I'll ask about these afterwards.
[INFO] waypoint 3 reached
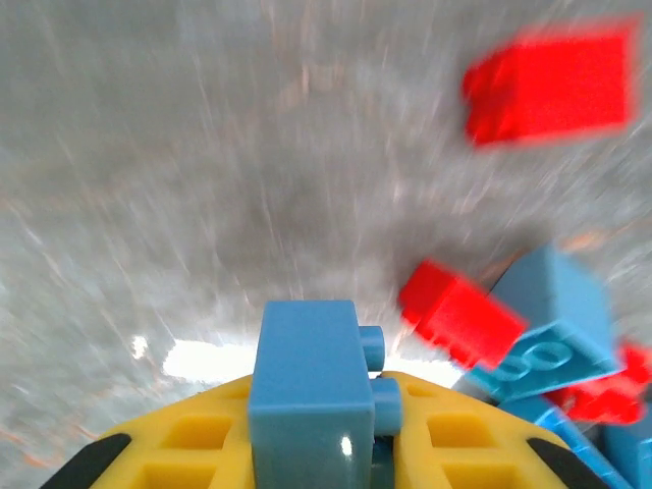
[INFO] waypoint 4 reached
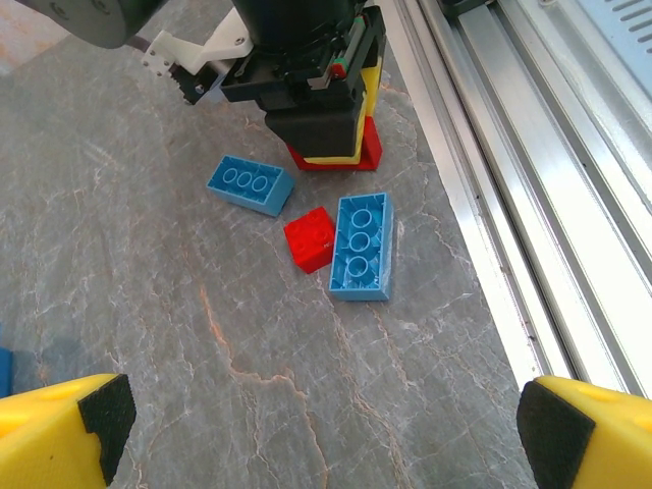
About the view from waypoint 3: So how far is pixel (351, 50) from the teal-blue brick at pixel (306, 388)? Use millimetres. Around 124 mm.
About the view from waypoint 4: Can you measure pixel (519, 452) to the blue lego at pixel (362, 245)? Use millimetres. Around 135 mm.
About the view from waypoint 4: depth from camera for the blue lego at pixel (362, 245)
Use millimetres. Around 251 mm.
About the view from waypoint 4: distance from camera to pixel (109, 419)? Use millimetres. Around 84 mm.
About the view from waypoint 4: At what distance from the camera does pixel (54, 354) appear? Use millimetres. Around 345 mm.
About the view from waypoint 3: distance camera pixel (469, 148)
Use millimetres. Around 154 mm.
